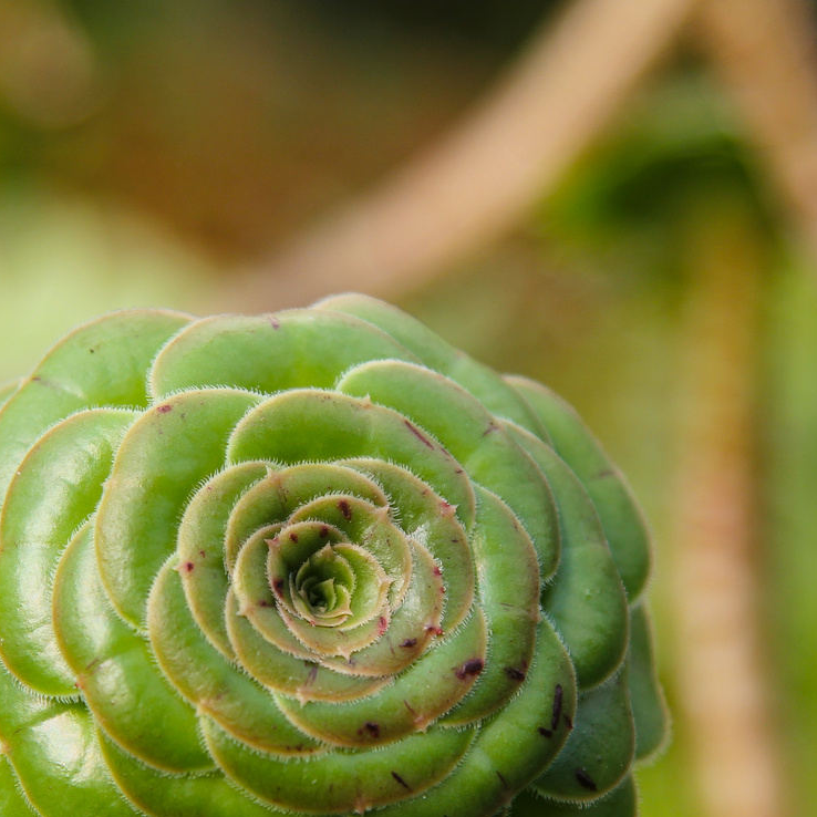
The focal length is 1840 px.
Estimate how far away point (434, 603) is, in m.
0.234
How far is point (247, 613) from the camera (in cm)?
23.0
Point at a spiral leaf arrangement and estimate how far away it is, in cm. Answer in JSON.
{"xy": [277, 665], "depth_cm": 23.0}
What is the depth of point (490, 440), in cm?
24.4
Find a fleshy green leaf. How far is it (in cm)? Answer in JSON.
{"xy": [45, 538], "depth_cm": 23.8}
